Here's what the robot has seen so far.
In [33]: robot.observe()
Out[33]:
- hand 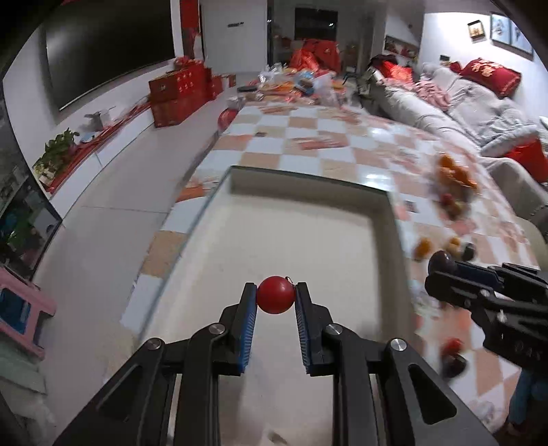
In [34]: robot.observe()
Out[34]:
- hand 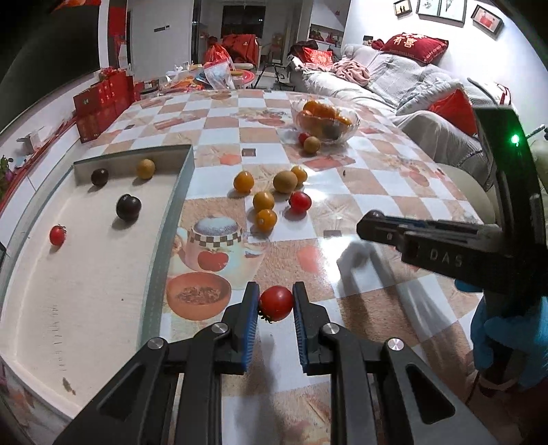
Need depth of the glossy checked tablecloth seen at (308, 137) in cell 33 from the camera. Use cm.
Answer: 39.0 centimeters.
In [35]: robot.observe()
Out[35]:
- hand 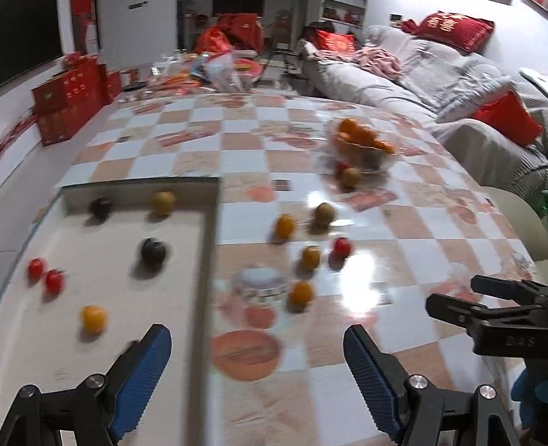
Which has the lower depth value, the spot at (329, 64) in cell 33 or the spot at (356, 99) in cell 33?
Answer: The spot at (329, 64) in cell 33.
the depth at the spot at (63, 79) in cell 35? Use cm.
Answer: 132.1 centimeters.
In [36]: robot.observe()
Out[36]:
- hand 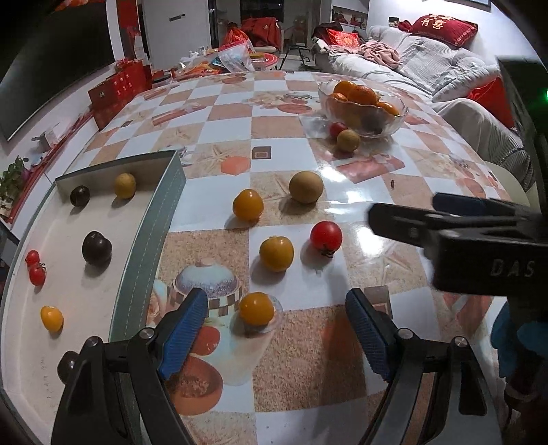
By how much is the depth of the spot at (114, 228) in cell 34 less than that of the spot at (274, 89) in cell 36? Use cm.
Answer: 15.9 centimeters.
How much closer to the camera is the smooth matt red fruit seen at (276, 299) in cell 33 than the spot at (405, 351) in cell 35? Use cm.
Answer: 7.7 centimeters.
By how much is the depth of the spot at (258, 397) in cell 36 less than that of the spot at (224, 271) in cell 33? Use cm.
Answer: 10.9 centimeters.
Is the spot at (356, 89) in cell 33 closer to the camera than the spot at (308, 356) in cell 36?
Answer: No.
